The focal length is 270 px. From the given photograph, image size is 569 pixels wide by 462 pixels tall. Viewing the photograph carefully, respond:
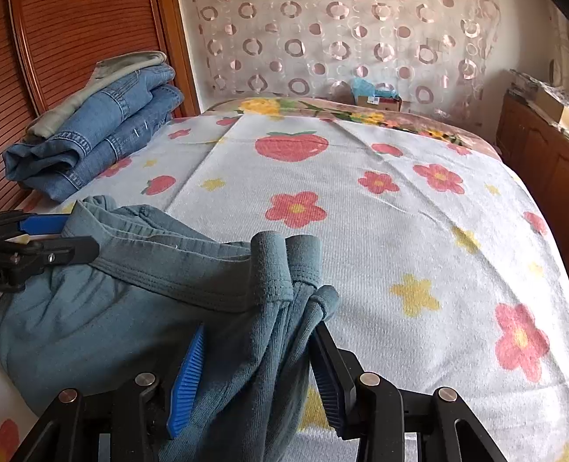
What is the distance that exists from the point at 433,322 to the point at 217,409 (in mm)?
133

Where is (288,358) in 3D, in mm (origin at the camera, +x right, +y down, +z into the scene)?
(2, 51, 103)

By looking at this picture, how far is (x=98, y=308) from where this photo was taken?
140mm

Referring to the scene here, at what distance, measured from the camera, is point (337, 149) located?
32.2cm

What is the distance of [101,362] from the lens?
11.3 centimetres

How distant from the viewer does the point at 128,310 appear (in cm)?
14.0

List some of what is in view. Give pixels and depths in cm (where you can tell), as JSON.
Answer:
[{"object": "wooden headboard", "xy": [61, 26]}, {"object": "bed", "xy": [412, 246], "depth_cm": 19.6}]

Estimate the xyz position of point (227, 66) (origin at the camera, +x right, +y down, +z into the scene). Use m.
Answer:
(-0.435, -1.408, 2.013)

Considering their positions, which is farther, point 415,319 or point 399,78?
point 399,78

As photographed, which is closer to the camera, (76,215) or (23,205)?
(76,215)

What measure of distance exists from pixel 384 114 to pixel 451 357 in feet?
4.794

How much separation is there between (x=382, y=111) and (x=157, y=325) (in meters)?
1.553

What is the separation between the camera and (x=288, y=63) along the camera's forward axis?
6.204ft

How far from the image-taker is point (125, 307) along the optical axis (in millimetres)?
142

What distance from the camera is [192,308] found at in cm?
14.5

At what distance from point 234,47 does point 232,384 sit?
95.05 inches

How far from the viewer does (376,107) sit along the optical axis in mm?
1718
